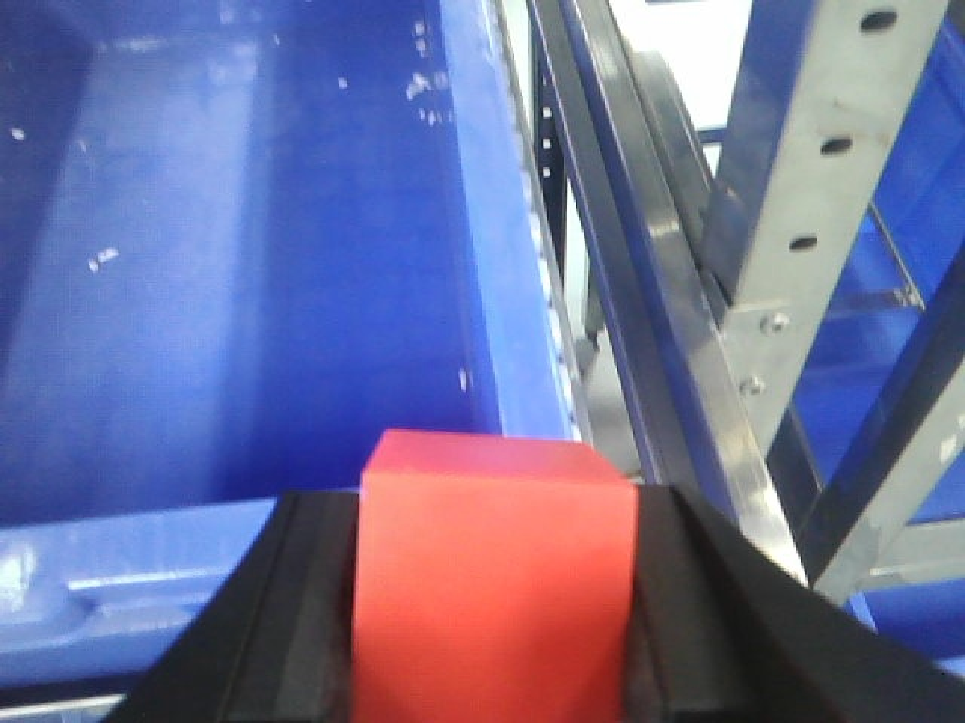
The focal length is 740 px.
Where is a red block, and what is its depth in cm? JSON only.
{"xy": [493, 576], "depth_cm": 9.0}
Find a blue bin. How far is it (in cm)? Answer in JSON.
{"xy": [273, 259], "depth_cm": 42.9}
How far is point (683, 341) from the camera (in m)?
0.369
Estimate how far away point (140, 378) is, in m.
0.389
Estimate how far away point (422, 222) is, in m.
0.441
